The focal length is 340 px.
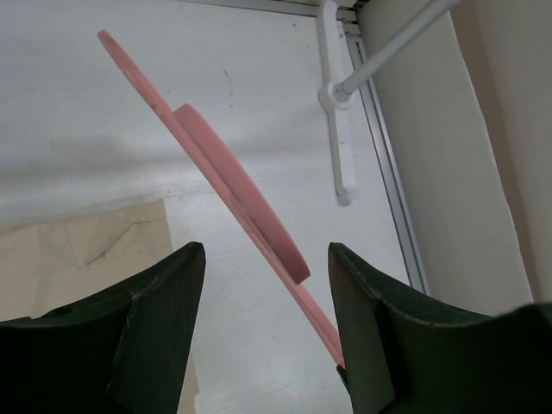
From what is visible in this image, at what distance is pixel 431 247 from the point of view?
65.3 centimetres

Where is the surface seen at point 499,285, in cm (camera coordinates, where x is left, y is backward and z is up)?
(-37.4, -56.4, -12.5)

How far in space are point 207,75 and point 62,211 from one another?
27.4cm

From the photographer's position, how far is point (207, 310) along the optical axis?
1.452 feet

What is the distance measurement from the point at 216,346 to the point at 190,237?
146 mm

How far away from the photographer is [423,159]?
2.107 feet

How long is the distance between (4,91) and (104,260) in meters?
0.229

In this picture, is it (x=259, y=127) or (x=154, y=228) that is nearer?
(x=154, y=228)

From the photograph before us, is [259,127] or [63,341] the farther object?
[259,127]

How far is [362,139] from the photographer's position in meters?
0.616

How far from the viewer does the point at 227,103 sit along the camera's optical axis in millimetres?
507

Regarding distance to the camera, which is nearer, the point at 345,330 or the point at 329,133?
the point at 345,330

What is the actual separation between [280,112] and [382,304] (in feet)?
1.651

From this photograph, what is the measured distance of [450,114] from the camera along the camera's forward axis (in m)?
0.588

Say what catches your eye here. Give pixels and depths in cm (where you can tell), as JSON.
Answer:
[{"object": "metal strip", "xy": [392, 181], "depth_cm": 64.9}, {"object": "hanger", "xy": [241, 190]}]

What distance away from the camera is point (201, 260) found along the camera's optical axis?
0.146 m

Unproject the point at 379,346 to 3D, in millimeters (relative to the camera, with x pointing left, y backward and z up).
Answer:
(-23, -75, -30)

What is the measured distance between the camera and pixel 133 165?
432mm
